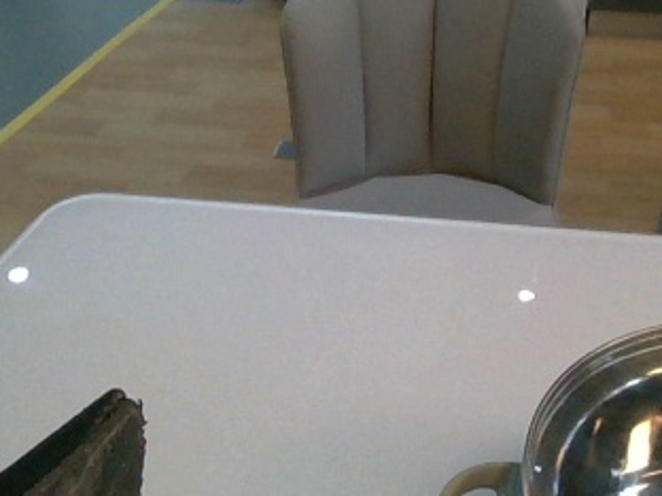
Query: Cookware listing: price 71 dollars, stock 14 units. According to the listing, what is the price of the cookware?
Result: The cookware is priced at 71 dollars.
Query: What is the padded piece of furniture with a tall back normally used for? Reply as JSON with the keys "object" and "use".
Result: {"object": "chair", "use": "sitting on"}
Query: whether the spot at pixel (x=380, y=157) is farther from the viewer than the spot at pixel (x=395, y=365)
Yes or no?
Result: Yes
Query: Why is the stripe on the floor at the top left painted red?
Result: It isn't red; it's yellow.
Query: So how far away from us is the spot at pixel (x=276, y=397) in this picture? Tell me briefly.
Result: Estimated at 62.2 centimeters.
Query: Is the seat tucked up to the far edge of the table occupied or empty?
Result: The seat is empty.
